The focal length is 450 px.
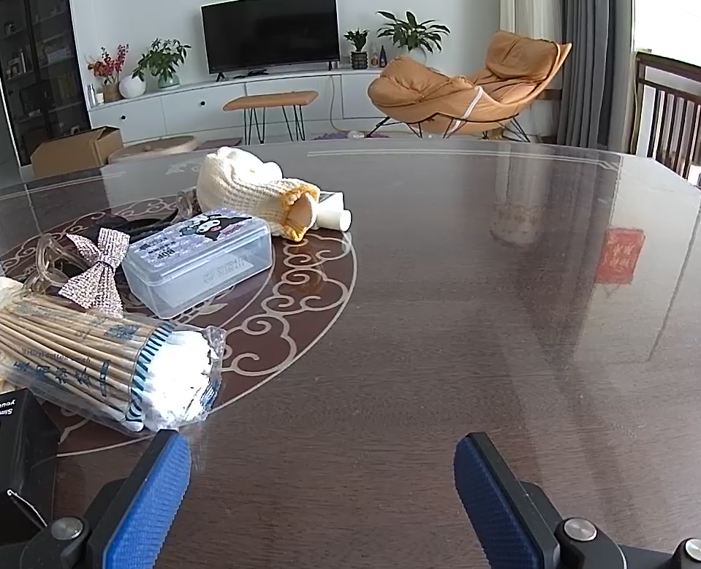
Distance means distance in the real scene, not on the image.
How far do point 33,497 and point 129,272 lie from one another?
165mm

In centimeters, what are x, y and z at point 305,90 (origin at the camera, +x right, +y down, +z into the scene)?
(-26.0, -122.1, 263.8)

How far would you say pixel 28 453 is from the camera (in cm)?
13.8

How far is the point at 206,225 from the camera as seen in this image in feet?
0.97

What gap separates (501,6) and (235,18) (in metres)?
1.69

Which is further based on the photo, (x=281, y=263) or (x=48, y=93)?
(x=48, y=93)

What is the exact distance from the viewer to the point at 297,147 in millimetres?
603

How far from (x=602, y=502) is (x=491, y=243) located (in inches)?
8.82

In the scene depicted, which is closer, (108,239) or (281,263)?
(108,239)

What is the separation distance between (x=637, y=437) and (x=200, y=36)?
3242 mm

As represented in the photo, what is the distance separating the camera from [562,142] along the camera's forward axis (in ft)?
8.11

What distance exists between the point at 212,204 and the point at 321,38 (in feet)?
9.03

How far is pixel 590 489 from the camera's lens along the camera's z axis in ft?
0.50

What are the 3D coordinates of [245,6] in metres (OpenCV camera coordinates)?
(-0.641, -1.844, 2.501)

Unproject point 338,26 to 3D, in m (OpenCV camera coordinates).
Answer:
(-0.051, -1.665, 2.570)

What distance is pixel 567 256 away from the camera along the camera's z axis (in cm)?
32.1

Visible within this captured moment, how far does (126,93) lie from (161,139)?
475mm

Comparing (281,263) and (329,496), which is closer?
(329,496)

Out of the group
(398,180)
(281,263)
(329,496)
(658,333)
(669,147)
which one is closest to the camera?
(329,496)

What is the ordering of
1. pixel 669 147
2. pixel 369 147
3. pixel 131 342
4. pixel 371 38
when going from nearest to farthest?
pixel 131 342, pixel 369 147, pixel 669 147, pixel 371 38

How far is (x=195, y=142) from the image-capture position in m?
2.64

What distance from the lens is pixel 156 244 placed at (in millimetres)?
273

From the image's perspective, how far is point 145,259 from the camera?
257 mm
